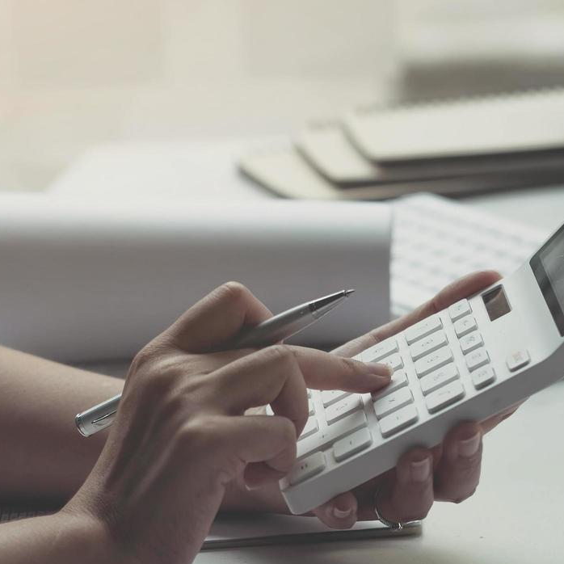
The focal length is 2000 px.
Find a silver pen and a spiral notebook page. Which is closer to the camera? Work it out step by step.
Silver pen: pixel (243, 340), depth ≈ 89.1 cm
Spiral notebook page: pixel (482, 125), depth ≈ 146.1 cm
Comparison: 89.1 < 146.1
Answer: silver pen
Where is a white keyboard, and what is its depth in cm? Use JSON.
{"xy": [507, 246], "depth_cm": 119.9}
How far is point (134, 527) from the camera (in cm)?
84.5
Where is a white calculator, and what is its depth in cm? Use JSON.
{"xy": [469, 360], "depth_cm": 87.1}
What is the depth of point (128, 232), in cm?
110.4
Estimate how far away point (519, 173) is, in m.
1.414
